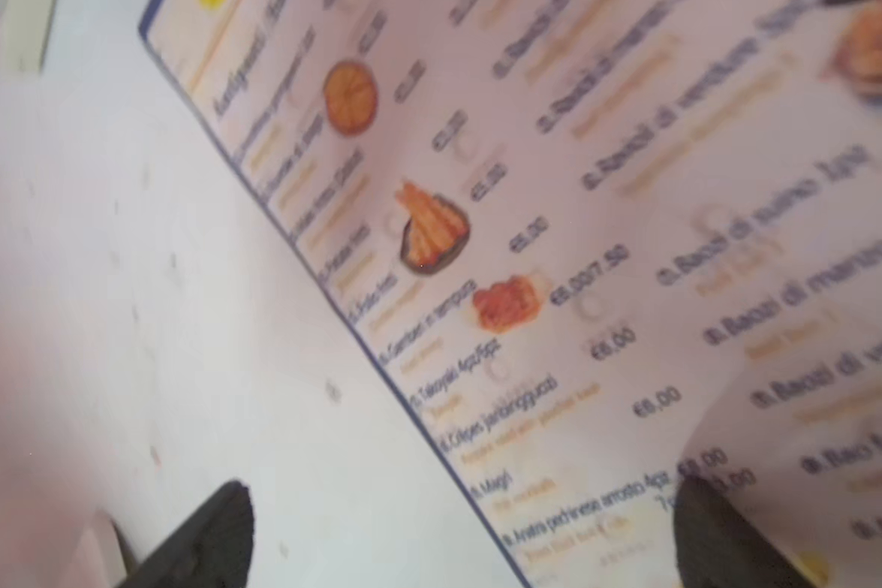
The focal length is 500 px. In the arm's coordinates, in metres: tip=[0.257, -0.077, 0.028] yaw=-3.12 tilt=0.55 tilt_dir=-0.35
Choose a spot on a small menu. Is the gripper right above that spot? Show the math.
Small menu: pixel (706, 161)
Where the gripper would land: (521, 433)
Error right in the picture ≈ 0.031 m
Error up in the picture ≈ 0.061 m
Picture right, in the arm's axes = (cos(yaw), sin(yaw)) = (cos(-3.12), sin(-3.12)) = (-1.000, -0.022)
Picture up, in the arm's axes = (-sin(yaw), cos(yaw)) = (0.022, -1.000)
Move = error right * picture right + error up * picture up = 0.031 * (-1.000, -0.022) + 0.061 * (0.022, -1.000) = (-0.030, -0.062) m
Goal = tip + move = (0.257, -0.077) + (-0.030, -0.062) = (0.227, -0.139) m
Length of the move = sqrt((-0.030)^2 + (-0.062)^2) = 0.069 m
Lined up (within 0.02 m)? 0.069 >= 0.02, so no
